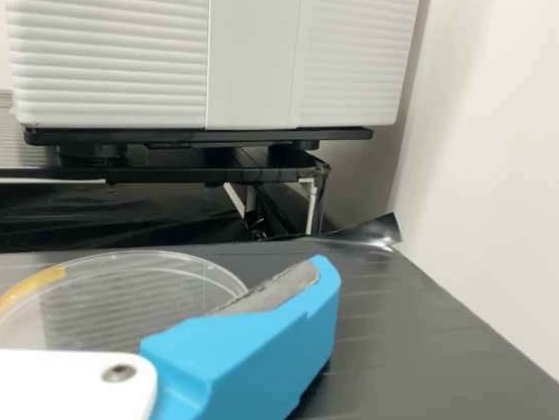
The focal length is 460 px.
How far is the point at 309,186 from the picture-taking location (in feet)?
1.394

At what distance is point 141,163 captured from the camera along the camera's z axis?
401 mm

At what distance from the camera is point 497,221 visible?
0.351 metres

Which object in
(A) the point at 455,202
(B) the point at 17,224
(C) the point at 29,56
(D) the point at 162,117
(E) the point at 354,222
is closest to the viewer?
(C) the point at 29,56

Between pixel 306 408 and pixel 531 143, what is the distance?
267 millimetres

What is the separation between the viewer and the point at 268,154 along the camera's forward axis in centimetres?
45.6

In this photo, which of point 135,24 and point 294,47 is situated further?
point 294,47

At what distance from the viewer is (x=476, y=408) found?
143 millimetres

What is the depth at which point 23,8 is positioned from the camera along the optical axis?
0.906ft

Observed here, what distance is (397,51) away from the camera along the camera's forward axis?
1.310 feet

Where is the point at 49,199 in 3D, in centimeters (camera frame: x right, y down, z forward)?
(-37.2, -1.7, 72.9)

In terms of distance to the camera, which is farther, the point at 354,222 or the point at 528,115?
the point at 354,222

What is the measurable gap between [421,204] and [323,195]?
92 millimetres

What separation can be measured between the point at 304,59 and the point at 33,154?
25.7cm

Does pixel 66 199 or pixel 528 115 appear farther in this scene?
pixel 66 199

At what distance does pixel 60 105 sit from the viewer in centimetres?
30.5

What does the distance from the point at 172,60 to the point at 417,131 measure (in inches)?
9.09

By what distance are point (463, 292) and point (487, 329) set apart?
0.220 m

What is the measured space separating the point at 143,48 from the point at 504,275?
30.8cm

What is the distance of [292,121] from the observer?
14.97 inches

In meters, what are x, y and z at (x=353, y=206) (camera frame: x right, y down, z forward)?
(0.087, -0.004, 0.543)

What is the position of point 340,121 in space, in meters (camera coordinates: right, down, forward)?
(0.053, -0.078, 0.402)

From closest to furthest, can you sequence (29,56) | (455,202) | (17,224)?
(29,56) < (455,202) < (17,224)
